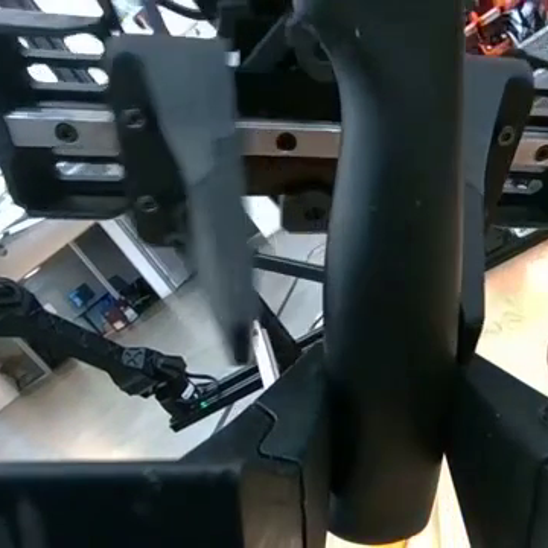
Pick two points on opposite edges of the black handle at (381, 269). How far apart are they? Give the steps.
Physical size ~ 2.2 cm
Edge pixels: (328, 272), (460, 265)
Apparent size = sqrt((460 - 328)**2 + (272 - 265)**2) = 132 px
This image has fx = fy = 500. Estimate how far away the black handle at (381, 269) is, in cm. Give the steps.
Distance = focal length * physical size / apparent size = 500 * 2.2 / 132 = 8.3 cm
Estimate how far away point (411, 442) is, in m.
0.088
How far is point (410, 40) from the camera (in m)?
0.070
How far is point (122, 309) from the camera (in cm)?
461.4
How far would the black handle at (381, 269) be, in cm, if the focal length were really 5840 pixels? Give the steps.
Distance = focal length * physical size / apparent size = 5840 * 2.2 / 132 = 97.3 cm
